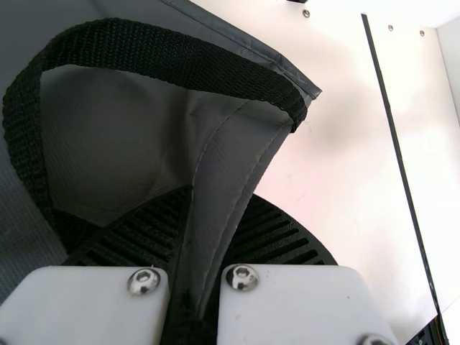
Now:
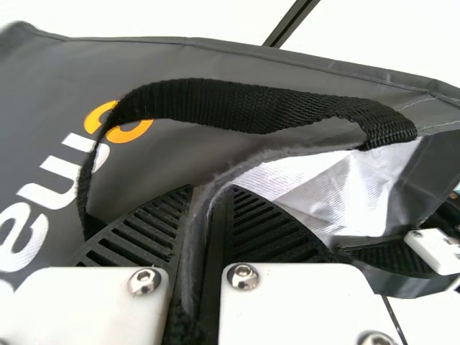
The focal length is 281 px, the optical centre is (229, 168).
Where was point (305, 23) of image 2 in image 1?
out of view
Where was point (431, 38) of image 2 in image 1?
out of view
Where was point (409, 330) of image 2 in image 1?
[440, 283]
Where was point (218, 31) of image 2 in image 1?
out of view
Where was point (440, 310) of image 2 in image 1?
out of view
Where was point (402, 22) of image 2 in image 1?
out of view
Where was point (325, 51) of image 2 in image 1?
out of view
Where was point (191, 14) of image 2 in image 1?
out of view
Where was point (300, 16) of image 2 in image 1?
out of view
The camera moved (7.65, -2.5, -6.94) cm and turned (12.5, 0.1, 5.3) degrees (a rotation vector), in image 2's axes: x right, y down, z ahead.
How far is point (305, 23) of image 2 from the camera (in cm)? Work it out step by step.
In image 1: out of view, so can't triangulate
Depth by eye: about 43.8 cm
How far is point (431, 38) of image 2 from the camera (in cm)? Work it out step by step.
In image 1: out of view, so can't triangulate
Depth by eye: about 61.0 cm
